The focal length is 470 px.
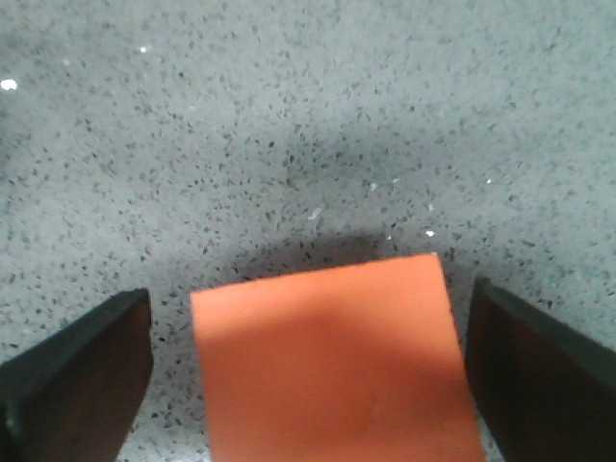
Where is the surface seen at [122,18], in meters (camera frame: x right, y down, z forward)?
(-0.076, -0.078, 0.193)

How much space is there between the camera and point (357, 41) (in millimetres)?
197

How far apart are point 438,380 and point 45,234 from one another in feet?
0.46

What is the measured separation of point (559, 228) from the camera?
18.1 centimetres

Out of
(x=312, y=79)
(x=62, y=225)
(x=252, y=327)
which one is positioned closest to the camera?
(x=252, y=327)

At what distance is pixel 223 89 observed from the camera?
7.39 inches

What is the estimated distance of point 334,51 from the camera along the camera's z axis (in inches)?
7.69

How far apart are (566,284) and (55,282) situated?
0.18 m

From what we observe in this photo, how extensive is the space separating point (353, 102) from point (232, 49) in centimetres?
5.4

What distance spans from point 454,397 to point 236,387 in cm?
4.8

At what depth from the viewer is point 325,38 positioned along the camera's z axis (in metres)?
0.20

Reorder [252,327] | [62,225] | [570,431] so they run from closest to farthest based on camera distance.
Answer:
[570,431], [252,327], [62,225]

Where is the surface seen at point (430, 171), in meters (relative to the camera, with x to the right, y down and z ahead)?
(0.047, -0.015, 0.183)

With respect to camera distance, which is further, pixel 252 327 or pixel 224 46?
pixel 224 46

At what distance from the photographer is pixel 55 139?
7.00 inches

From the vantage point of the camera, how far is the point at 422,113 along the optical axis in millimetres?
190

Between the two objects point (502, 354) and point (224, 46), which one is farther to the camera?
point (224, 46)

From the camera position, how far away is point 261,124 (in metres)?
0.18

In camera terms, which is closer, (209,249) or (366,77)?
(209,249)

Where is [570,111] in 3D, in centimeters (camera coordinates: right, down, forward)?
(10.7, -4.0, 19.4)

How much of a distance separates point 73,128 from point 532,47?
189 millimetres

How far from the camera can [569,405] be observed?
73 millimetres

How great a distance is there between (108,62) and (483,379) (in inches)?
6.81
